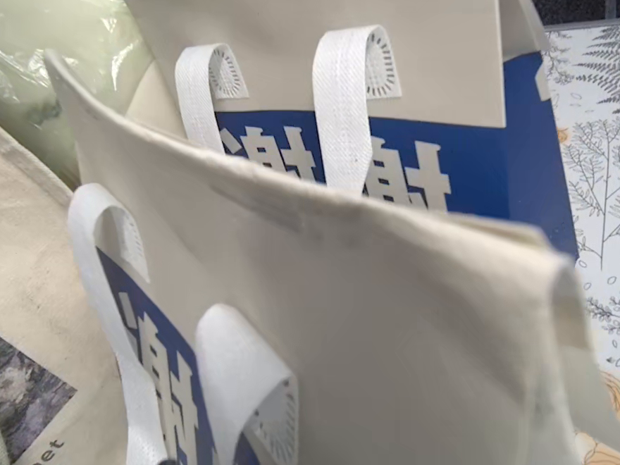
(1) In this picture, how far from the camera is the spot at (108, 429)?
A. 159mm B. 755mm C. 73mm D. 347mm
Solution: D. 347mm
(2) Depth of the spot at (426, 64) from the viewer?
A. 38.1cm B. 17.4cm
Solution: B. 17.4cm
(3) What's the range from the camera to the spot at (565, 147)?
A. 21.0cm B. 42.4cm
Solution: B. 42.4cm
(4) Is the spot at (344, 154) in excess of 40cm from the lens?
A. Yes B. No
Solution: B. No
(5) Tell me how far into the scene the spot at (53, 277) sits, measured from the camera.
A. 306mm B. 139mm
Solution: A. 306mm
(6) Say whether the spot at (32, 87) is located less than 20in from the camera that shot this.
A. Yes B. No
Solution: A. Yes
